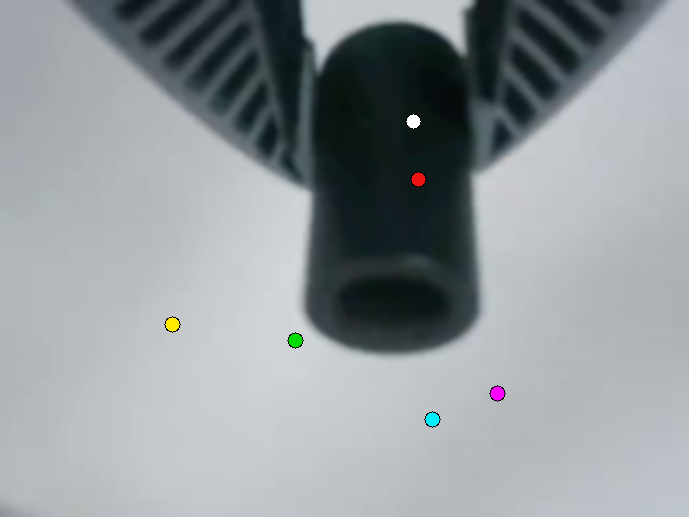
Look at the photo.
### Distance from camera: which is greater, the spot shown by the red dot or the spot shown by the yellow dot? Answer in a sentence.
The spot shown by the yellow dot lies farther out.

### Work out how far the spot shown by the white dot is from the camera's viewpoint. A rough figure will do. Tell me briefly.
Approximately 0.11 meters.

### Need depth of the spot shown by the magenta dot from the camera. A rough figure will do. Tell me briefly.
0.23 meters or so.

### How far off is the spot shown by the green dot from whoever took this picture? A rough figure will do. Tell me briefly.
Estimated at 0.25 meters.

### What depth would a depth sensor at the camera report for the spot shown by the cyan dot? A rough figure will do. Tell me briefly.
0.23 meters from the camera.

